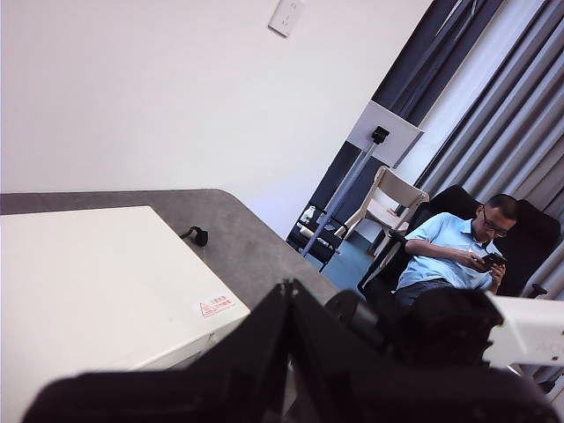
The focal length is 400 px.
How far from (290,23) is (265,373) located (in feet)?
3.278

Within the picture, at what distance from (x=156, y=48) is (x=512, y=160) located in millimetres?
3016

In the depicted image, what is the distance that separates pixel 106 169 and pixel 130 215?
15.48 inches

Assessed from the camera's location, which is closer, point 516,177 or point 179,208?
point 179,208

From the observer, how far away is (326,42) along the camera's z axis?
1.122m

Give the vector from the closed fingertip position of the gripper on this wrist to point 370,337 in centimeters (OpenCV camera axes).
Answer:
(6.8, 7.6, 21.4)

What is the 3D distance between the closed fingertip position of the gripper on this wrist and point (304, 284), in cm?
87.9

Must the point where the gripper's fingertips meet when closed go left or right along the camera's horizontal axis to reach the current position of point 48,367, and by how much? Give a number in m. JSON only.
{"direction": "left", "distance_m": 0.174}

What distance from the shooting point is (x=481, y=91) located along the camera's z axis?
3079mm

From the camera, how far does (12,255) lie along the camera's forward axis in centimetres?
35.6

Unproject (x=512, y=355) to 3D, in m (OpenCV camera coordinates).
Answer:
(0.176, 0.113, 0.317)

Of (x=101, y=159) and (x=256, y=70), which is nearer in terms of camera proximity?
(x=101, y=159)

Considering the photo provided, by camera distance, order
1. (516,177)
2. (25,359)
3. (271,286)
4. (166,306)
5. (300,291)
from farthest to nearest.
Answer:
(516,177) > (271,286) > (166,306) > (25,359) > (300,291)

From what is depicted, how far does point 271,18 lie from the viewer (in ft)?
2.951

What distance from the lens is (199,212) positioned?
40.18 inches

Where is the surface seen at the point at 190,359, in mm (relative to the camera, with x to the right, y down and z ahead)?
(-101, 151, 412)

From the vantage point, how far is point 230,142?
1.099 meters

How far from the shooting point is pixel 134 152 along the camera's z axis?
2.815 ft

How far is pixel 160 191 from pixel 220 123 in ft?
0.750

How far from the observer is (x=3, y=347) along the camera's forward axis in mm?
282

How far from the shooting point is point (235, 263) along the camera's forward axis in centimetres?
90.1

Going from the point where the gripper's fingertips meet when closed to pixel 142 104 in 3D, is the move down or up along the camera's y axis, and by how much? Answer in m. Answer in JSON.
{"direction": "up", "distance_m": 0.242}

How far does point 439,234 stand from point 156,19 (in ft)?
6.204

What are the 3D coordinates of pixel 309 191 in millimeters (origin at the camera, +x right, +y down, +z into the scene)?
(92, -91, 1765)

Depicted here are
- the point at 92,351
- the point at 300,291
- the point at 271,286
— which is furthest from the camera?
the point at 271,286

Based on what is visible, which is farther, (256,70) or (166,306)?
(256,70)

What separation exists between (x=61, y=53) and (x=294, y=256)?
27.62 inches
